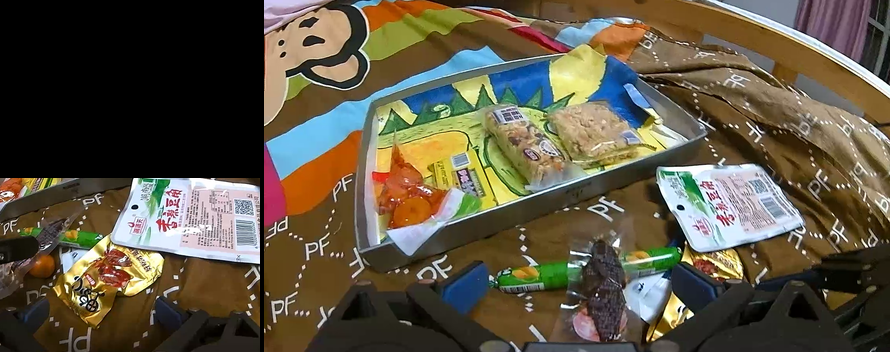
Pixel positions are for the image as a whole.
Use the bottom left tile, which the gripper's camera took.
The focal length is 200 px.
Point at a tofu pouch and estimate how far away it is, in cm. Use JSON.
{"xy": [196, 219], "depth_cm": 16.9}
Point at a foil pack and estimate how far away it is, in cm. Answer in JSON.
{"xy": [107, 278], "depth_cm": 17.5}
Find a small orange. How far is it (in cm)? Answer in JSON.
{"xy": [43, 266], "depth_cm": 20.9}
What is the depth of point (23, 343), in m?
0.063
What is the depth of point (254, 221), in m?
0.148
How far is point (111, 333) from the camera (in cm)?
15.8
